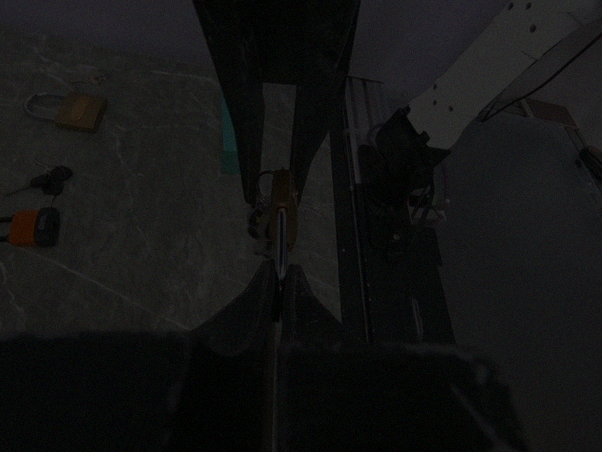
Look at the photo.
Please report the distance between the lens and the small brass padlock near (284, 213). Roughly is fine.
16 cm

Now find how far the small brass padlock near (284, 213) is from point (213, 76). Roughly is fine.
57 cm

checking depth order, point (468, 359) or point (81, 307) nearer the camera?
point (468, 359)

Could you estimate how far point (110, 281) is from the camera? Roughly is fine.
42 cm

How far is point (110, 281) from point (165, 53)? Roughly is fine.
47 cm

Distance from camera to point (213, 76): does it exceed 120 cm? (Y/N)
N

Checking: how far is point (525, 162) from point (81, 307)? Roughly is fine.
79 cm

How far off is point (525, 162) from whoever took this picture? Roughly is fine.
73 cm

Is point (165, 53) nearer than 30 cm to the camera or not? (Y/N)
N

